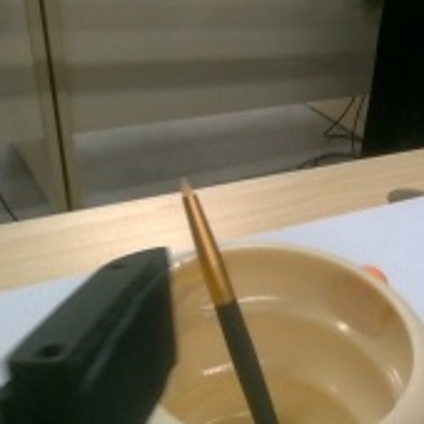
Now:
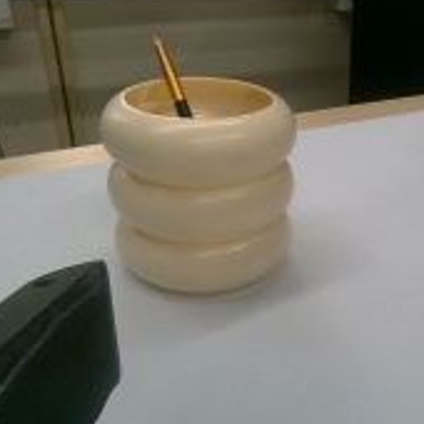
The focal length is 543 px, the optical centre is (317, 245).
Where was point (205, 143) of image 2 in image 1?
out of view
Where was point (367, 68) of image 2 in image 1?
[394, 66]
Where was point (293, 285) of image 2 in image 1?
out of view
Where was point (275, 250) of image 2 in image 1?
out of view
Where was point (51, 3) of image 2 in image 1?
out of view
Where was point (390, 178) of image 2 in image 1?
out of view
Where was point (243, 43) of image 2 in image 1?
[255, 23]
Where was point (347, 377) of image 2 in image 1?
out of view
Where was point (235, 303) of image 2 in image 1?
out of view
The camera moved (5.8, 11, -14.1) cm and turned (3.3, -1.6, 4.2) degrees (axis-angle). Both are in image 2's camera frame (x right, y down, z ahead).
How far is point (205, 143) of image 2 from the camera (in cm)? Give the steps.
Same point in image 1: out of view, so can't triangulate
Estimated depth ≈ 25.5 cm
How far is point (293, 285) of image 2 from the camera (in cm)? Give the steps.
Same point in image 1: out of view, so can't triangulate
Estimated depth ≈ 31.7 cm
